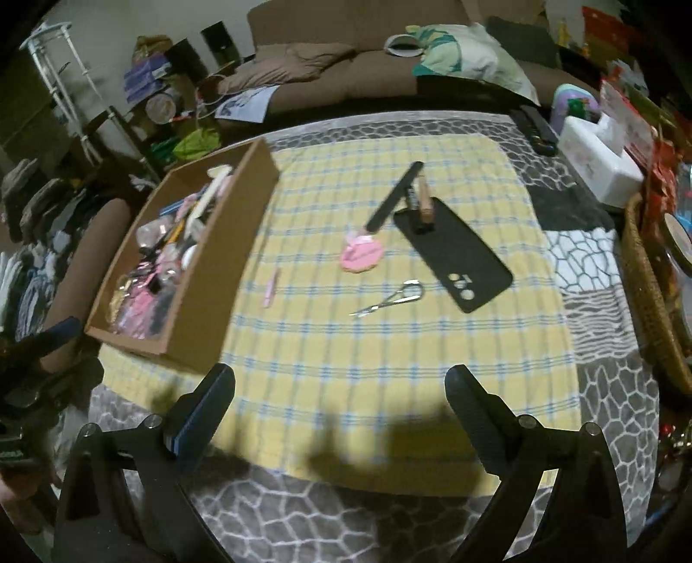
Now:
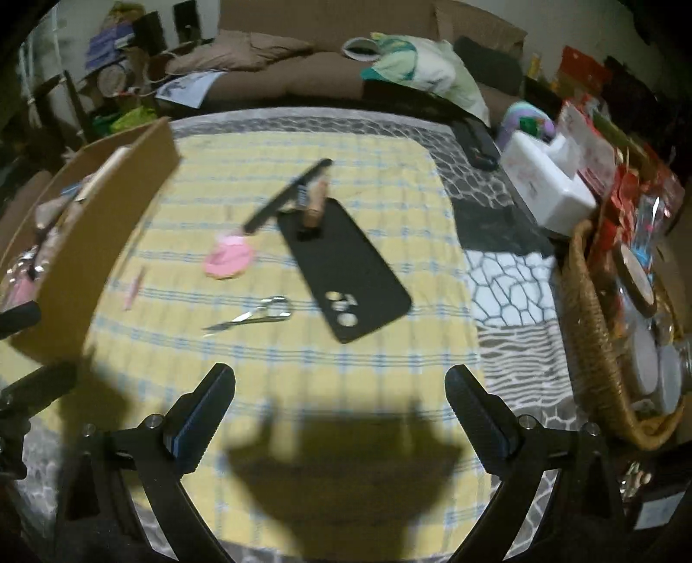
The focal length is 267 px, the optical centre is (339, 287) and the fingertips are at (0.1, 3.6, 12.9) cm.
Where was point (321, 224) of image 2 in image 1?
[433, 220]
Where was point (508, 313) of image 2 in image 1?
[583, 281]
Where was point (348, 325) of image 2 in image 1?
[469, 298]
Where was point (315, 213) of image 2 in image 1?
[428, 211]
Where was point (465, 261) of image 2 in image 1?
[546, 240]
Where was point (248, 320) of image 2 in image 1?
[390, 302]
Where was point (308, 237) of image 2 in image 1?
[423, 231]
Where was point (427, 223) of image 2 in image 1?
[513, 210]
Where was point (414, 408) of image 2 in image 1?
[524, 359]
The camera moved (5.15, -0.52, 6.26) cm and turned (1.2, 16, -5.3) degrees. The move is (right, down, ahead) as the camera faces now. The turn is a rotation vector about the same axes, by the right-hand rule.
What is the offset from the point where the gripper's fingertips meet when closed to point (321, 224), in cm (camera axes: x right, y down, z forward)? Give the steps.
In image 1: (433, 220)
Lens distortion: too large to triangulate
Depth by eye ~ 27.9 cm
Right of the camera ~ -2.0 cm
Down from the camera ~ -6.7 cm
From the fingertips = (right, down, depth) - fingertips = (-2.0, -6.7, 27.9) - (0.1, 3.6, 12.9) = (-2.1, -10.3, 15.0) cm
Is that point where the fingertips would close? no
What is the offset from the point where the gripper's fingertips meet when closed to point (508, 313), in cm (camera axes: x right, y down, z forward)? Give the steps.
In image 1: (583, 281)
Lens distortion: too large to triangulate
Depth by eye ~ 23.7 cm
Right of the camera ~ 17.7 cm
Down from the camera ~ 2.8 cm
From the fingertips = (right, down, depth) - fingertips = (17.7, 2.8, 23.7) - (0.1, 3.6, 12.9) = (17.6, -0.8, 10.8) cm
Is that point where the fingertips would close? no
